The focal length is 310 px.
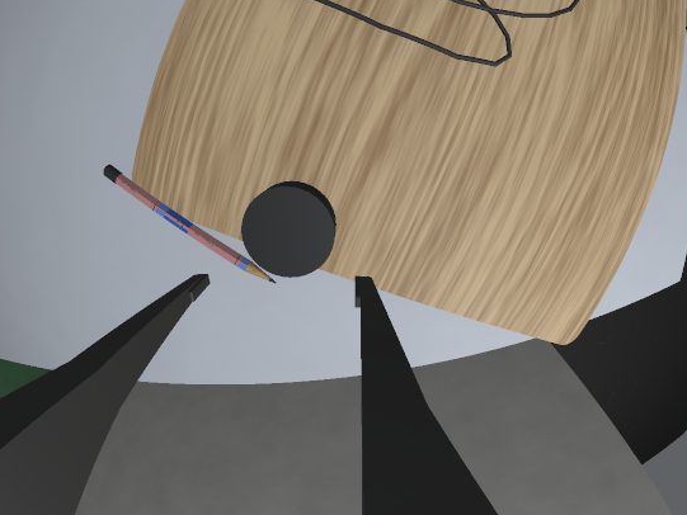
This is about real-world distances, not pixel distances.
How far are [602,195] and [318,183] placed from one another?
0.19m

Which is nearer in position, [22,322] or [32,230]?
[32,230]

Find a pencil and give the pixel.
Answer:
(183, 223)

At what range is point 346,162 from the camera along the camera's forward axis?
0.16 meters

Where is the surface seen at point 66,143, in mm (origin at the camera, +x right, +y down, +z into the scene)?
(-201, -78, 152)

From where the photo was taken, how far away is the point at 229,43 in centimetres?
13.2

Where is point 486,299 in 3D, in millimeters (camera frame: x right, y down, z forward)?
(93, 29, 187)

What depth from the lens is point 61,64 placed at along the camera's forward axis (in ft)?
0.42

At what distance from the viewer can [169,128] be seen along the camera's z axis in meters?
0.15

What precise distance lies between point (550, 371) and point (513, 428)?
0.483ft

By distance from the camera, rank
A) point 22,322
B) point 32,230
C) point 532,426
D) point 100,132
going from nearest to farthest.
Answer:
1. point 100,132
2. point 32,230
3. point 22,322
4. point 532,426

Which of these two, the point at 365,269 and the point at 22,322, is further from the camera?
the point at 22,322

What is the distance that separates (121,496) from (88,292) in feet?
1.40

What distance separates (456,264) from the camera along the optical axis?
0.583 ft

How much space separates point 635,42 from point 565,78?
0.294 feet

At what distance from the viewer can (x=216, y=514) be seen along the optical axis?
31.7cm

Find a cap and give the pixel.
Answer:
[290,228]

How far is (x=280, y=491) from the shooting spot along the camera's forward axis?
0.36 m

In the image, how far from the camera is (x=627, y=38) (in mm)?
112
